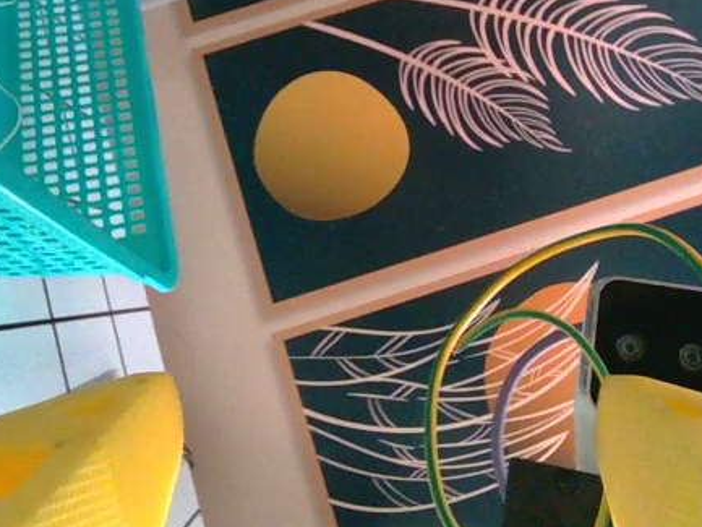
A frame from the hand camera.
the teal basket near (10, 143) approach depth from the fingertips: 34.1 cm
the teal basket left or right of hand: Left
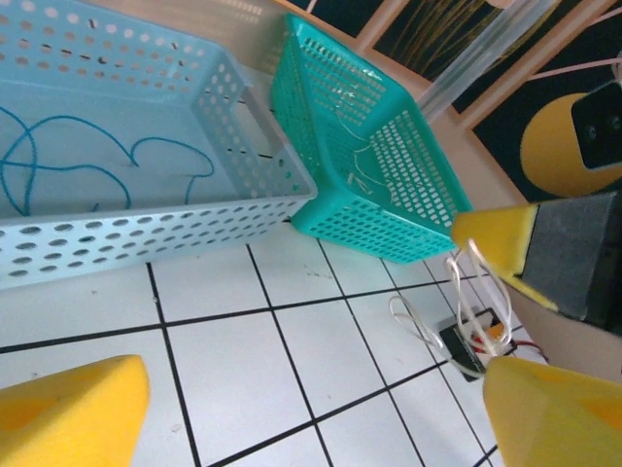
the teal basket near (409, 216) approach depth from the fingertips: 27.8 cm
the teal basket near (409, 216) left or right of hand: Right
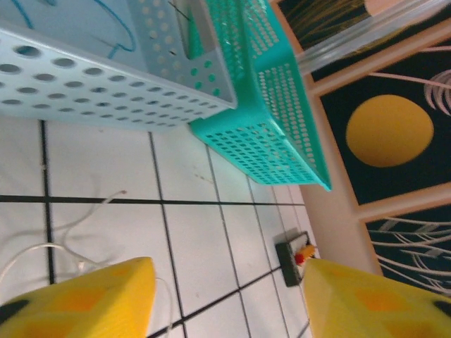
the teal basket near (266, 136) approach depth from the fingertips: 22.3 cm
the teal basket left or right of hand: Right
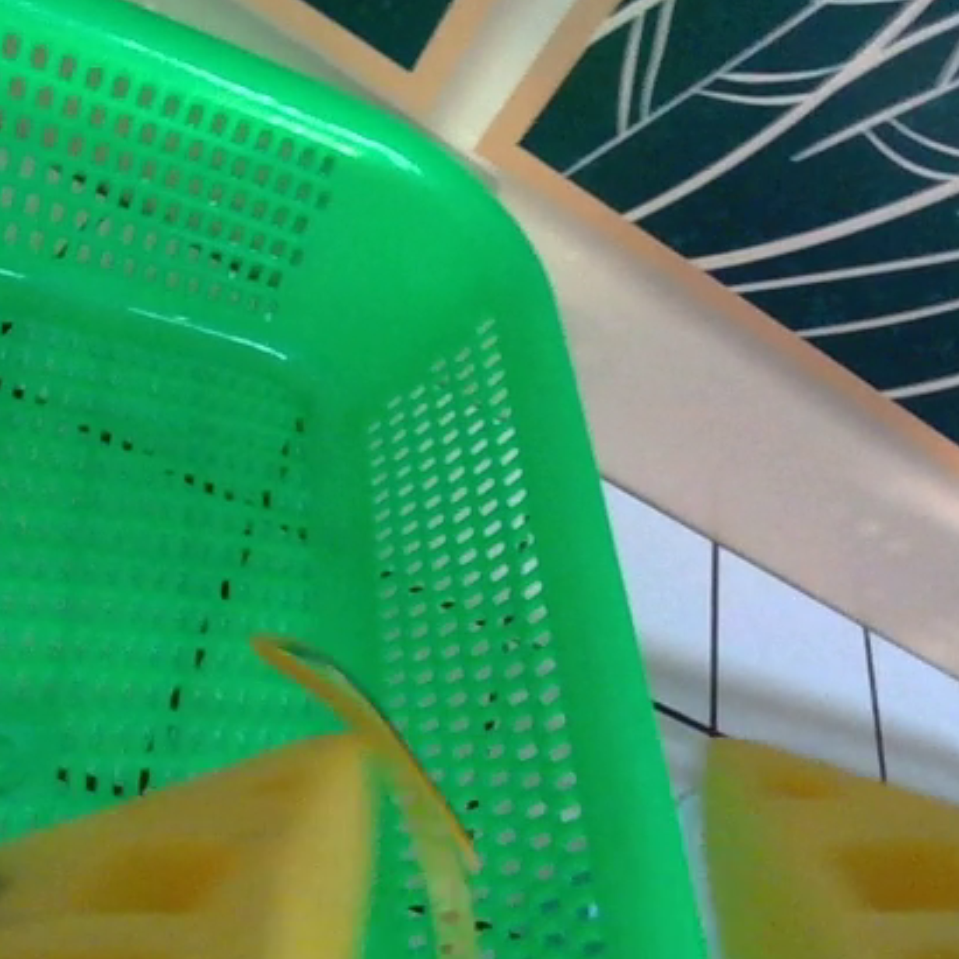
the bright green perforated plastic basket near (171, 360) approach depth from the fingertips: 22.6 cm
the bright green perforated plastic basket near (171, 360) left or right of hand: Left
